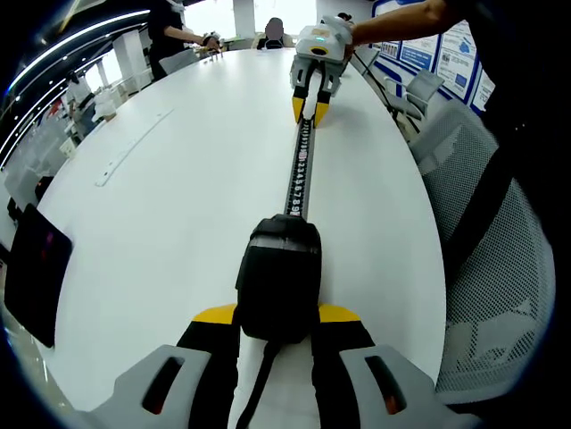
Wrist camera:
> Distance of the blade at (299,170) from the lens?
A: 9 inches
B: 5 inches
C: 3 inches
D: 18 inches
A
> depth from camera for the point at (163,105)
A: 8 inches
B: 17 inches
B
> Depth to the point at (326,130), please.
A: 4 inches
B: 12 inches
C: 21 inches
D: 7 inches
B
